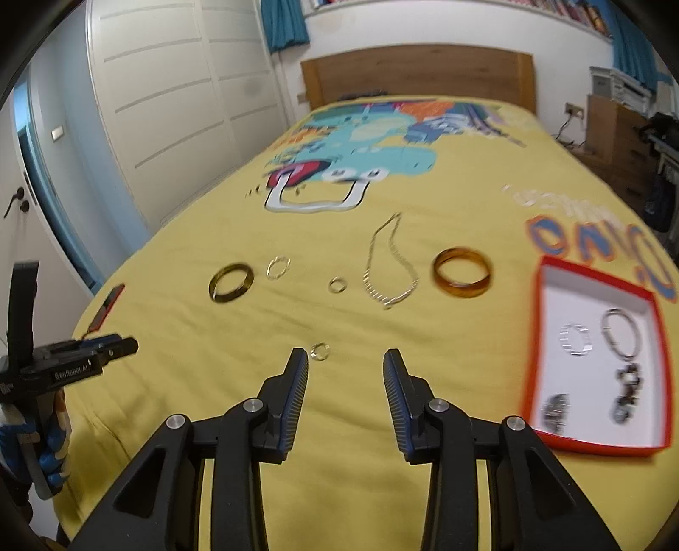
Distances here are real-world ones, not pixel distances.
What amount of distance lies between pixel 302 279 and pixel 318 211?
6.87 inches

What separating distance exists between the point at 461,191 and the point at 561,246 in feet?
0.711

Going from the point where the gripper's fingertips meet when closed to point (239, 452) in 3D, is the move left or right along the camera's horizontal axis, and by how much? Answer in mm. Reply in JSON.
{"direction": "left", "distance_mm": 29}

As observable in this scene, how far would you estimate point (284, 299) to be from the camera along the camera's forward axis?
32.4 cm

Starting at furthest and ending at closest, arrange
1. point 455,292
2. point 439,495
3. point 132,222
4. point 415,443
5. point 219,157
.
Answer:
point 219,157 → point 132,222 → point 455,292 → point 415,443 → point 439,495

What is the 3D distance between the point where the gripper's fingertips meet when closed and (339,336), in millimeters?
141

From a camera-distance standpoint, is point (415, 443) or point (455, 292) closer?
point (415, 443)

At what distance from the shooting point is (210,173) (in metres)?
1.191

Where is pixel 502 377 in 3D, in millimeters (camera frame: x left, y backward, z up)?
(-141, -195, -79)

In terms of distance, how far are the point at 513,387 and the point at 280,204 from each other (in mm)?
519

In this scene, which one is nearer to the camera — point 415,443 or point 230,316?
point 415,443

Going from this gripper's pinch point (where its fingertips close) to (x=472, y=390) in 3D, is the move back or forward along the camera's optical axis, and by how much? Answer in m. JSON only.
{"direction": "forward", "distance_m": 0.066}

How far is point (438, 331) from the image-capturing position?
0.246 metres

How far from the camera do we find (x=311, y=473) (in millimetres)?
174

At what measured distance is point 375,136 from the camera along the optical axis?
860mm

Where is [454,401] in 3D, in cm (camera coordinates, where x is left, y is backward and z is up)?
(-9.2, -19.3, -9.5)

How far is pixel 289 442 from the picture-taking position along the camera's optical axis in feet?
0.229

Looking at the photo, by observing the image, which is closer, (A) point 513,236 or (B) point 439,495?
(B) point 439,495

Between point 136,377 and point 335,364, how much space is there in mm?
303

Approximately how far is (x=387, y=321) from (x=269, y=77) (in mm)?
2064

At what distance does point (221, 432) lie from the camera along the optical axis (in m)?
0.063

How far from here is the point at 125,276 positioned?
1.770 feet

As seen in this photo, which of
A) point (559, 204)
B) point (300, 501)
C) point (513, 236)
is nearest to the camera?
point (300, 501)

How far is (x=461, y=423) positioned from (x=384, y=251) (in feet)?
0.965

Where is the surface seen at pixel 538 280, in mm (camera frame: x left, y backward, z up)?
(-209, -227, 9)

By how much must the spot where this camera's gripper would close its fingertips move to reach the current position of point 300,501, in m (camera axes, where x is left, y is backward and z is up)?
(0.037, -0.026, -0.133)

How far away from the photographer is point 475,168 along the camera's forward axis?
0.517m
